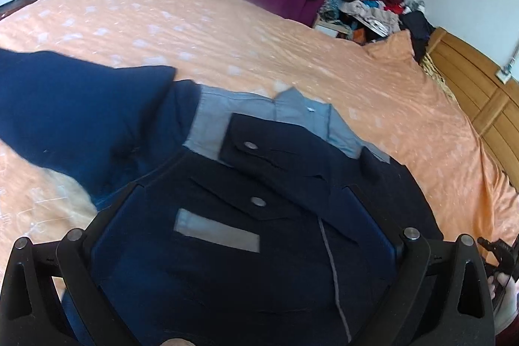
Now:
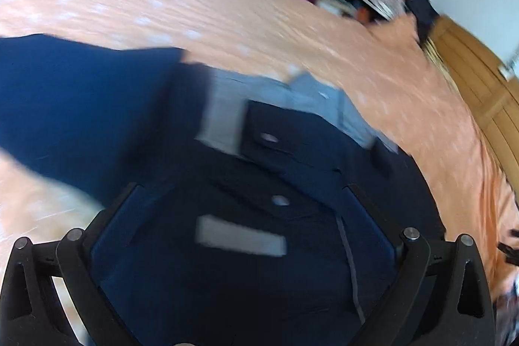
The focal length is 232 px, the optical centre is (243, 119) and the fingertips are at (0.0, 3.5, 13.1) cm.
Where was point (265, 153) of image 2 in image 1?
[247, 159]
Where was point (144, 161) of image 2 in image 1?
[133, 161]
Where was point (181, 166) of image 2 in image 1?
[167, 167]
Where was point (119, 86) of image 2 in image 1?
[114, 98]
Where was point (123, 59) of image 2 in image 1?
[119, 76]
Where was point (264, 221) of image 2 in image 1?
[241, 220]
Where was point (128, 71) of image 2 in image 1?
[123, 85]
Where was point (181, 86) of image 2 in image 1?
[171, 100]
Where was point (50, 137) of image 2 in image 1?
[52, 135]
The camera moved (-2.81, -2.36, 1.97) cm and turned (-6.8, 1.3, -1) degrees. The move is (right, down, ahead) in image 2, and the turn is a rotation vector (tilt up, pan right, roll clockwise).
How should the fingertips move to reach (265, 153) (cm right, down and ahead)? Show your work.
In image 1: (247, 159)
Lens distortion: small
Corrected for the turn = (247, 159) rotated by (6.8, -1.3, 1) degrees = (241, 131)
Parallax in x = 241 - 265 = -24 px
Pixels from centre = 241 - 243 = -2 px
Depth = (focal length · move right - pixels from centre · move ahead) / parallax = (232 · (-2.81) - (-2) · 1.97) / (-24) = (-651.92 - (-3.94)) / (-24) = -647.98 / (-24) = 27.0 cm
Right of the camera = (x - centre x) · depth / focal length = (265 - 243) · 27.0 / 232 = 2.6 cm
Down from the camera = (y - centre y) · depth / focal length = (153 - 119) · 27.0 / 232 = 4.0 cm
Offset = (right, down, depth) - fingertips = (2.6, 4.0, 27.0) - (0.0, 3.5, 13.1) = (2.6, 0.5, 13.9) cm
Between the fingers? no
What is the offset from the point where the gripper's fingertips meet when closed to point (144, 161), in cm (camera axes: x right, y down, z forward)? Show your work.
In image 1: (133, 161)
Lens distortion: noticeable, but triangulation still works here
Corrected for the turn = (133, 161) rotated by (6.8, -1.3, 1) degrees = (128, 131)
Parallax in y = 131 - 161 = -30 px
Pixels from centre = 131 - 119 = 12 px
Depth = (focal length · move down - pixels from centre · move ahead) / parallax = (232 · (-2.36) - 12 · 1.97) / (-30) = (-547.52 - 23.64) / (-30) = -571.16 / (-30) = 19.0 cm
Right of the camera ≈ -8.9 cm
Down from the camera ≈ 3.8 cm
Offset = (right, down, depth) - fingertips = (-8.9, 3.8, 19.0) - (0.0, 3.5, 13.1) = (-8.9, 0.3, 5.9) cm
Between the fingers? no
